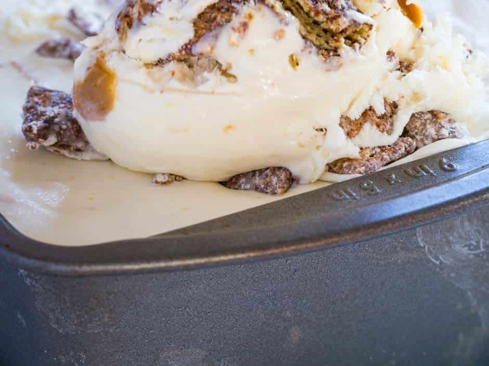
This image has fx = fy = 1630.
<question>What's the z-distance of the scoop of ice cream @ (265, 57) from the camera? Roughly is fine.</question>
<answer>11in.</answer>
